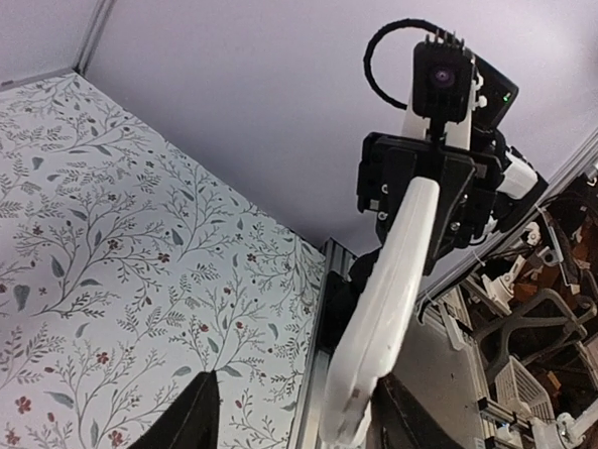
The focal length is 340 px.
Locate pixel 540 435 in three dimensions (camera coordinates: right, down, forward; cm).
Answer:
(67.6, 59.8, 67.9)

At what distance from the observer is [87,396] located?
0.885ft

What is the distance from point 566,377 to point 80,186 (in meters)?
3.589

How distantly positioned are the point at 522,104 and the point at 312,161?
0.461m

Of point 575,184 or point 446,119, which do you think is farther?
point 575,184

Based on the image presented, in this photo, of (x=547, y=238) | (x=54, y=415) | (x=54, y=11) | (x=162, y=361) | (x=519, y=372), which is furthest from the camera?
(x=519, y=372)

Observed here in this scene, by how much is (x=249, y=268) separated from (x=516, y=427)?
2.753 ft

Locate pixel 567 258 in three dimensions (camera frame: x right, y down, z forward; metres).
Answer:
(0.573, 0.078, 0.580)

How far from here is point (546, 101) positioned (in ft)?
1.798

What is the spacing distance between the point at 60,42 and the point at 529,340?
90.53 inches

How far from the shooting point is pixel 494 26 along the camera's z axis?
505 millimetres

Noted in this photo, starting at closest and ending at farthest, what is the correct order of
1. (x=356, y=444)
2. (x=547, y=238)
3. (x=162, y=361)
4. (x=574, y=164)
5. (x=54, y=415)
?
(x=356, y=444), (x=54, y=415), (x=162, y=361), (x=574, y=164), (x=547, y=238)

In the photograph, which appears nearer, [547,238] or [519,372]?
[547,238]

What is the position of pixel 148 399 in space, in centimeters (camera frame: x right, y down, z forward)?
(-15.9, 18.7, 31.1)

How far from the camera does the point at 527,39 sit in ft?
1.641

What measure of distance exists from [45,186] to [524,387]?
5.273ft

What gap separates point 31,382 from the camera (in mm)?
238

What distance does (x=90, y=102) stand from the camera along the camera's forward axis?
1.899 ft

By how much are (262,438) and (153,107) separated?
684mm

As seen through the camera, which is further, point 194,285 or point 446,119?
point 194,285

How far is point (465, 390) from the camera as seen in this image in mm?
686

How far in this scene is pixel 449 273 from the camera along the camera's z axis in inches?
30.46

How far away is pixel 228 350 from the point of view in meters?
0.422
